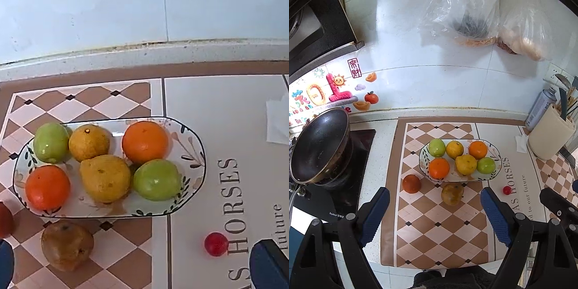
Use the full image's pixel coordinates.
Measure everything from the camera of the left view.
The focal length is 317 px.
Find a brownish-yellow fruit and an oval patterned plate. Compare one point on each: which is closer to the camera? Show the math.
Brownish-yellow fruit: at (67, 245), depth ≈ 35.0 cm
Oval patterned plate: at (200, 160), depth ≈ 42.5 cm
Compare the depths: 35.0 < 42.5
Closer to the camera: brownish-yellow fruit
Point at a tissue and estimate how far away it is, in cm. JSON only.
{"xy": [283, 119], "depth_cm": 44.8}
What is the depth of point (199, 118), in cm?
49.5
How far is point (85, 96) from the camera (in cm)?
55.5
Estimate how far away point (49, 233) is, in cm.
35.9
